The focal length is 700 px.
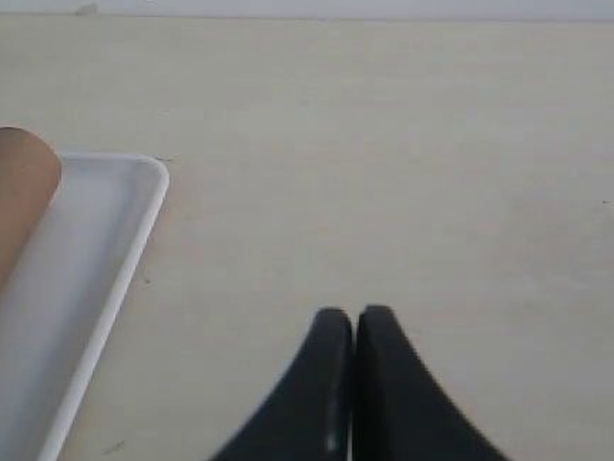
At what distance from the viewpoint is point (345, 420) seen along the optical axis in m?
0.09

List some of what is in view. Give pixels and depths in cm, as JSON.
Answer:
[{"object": "tray", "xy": [94, 271], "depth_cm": 38.9}]

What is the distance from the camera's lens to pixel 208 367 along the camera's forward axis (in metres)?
0.34

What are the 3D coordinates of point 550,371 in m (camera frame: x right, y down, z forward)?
(0.113, 0.065, 0.327)

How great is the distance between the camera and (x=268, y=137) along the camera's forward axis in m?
0.49

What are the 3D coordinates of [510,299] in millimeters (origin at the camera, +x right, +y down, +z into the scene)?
(106, 36, 362)

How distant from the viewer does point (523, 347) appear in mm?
339

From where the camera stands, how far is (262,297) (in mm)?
371

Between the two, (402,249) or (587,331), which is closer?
(587,331)

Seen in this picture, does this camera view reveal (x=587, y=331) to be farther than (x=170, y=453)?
Yes

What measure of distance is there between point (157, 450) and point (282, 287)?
10.3cm

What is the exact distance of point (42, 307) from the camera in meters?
0.37

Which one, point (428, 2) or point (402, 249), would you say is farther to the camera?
point (428, 2)

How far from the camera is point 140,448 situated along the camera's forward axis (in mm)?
308

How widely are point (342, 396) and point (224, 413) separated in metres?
0.24

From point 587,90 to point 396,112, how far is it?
155 millimetres

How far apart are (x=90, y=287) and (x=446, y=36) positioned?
0.39 m

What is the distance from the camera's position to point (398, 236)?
0.40 meters
